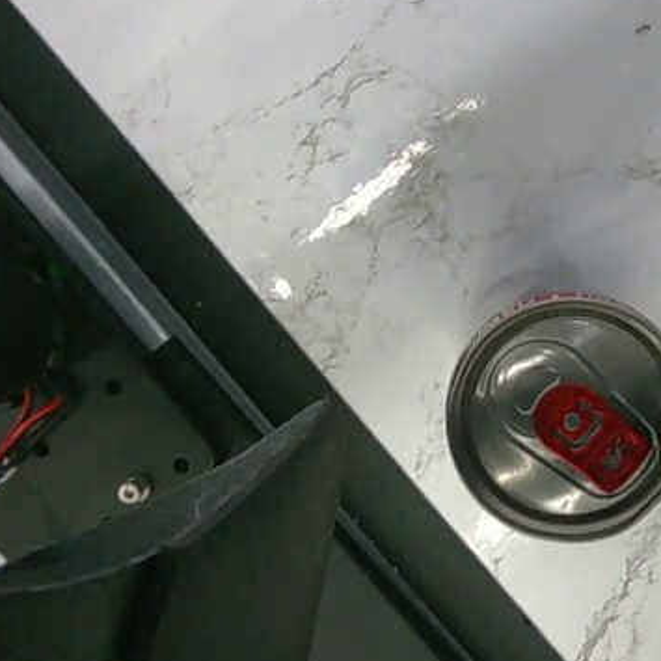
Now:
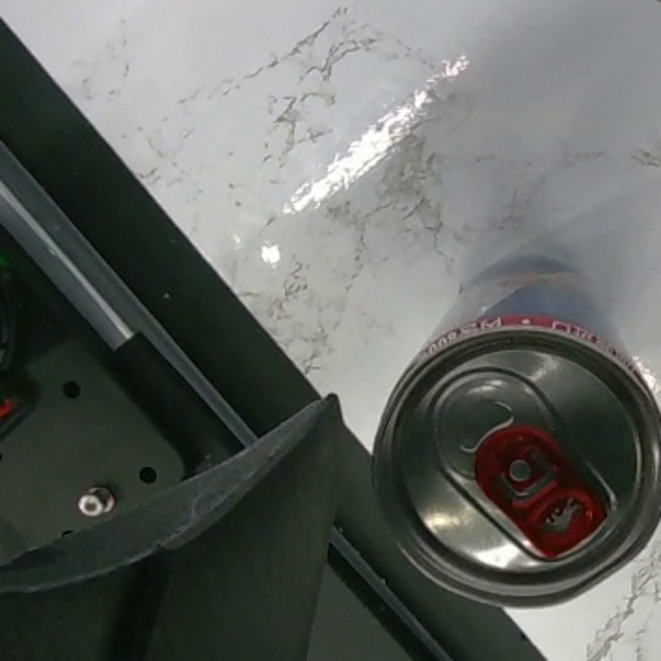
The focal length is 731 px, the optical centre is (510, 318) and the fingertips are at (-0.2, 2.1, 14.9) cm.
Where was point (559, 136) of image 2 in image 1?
[552, 154]
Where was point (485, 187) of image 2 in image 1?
[486, 200]
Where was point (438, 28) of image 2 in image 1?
[443, 61]
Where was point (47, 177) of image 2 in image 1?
[94, 197]
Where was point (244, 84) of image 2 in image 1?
[272, 112]
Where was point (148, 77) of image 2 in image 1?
[186, 107]
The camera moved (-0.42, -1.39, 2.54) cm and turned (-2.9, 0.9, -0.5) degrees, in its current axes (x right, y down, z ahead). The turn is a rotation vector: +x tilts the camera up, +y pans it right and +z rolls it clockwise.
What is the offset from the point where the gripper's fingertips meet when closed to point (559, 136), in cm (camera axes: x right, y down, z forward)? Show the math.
Match in image 1: (552, 154)
Lens distortion: small
Corrected for the turn = (552, 154) rotated by (2.9, -0.9, 0.5) degrees = (543, 115)
Shift in y = 115 - 136 = -21 px
Pixels from centre = 115 - 318 = -203 px
Depth = (focal length * move down - pixels from centre * move ahead) / shift = (731 * (-1.39) - (-203) * 2.54) / (-21) = (-1016.09 - (-515.62)) / (-21) = -500.47 / (-21) = 23.8 cm
Right of the camera = (x - centre x) * depth / focal length = (559 - 510) * 23.8 / 731 = 1.6 cm
Down from the camera = (y - centre y) * depth / focal length = (136 - 318) * 23.8 / 731 = -5.9 cm
Offset = (right, down, depth) - fingertips = (1.6, -5.9, 23.8) - (-0.2, 2.1, 14.9) = (1.8, -8.0, 8.9) cm
If I closed now, would that point be between the fingertips? no
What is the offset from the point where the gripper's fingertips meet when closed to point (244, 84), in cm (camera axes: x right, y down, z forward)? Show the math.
Match in image 1: (272, 112)
Lens distortion: small
Corrected for the turn = (272, 112) rotated by (2.9, -0.9, 0.5) degrees = (257, 68)
Shift in y = 68 - 84 = -16 px
Pixels from centre = 68 - 318 = -250 px
Depth = (focal length * move down - pixels from centre * move ahead) / shift = (731 * (-1.39) - (-250) * 2.54) / (-16) = (-1016.09 - (-635)) / (-16) = -381.09 / (-16) = 23.8 cm
Right of the camera = (x - centre x) * depth / focal length = (244 - 510) * 23.8 / 731 = -8.7 cm
Down from the camera = (y - centre y) * depth / focal length = (84 - 318) * 23.8 / 731 = -7.6 cm
Offset = (right, down, depth) - fingertips = (-8.7, -7.6, 23.8) - (-0.2, 2.1, 14.9) = (-8.5, -9.7, 8.9) cm
If I closed now, would that point be between the fingertips? no
